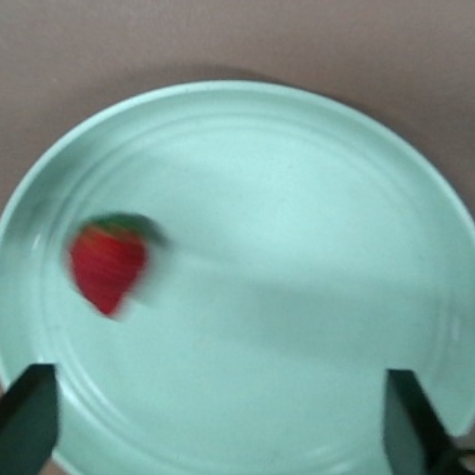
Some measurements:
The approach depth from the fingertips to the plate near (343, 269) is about 71 mm.
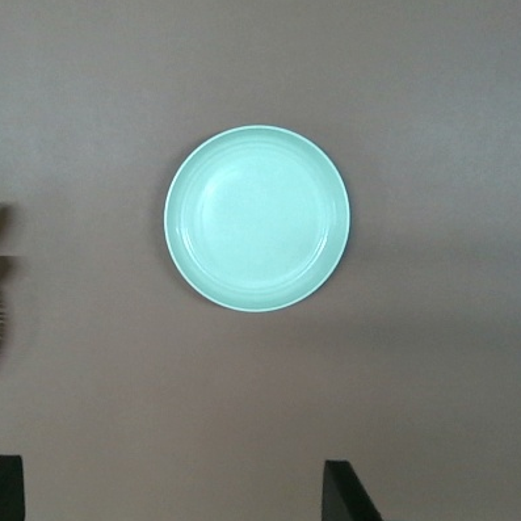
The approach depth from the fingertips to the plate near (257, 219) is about 413 mm.
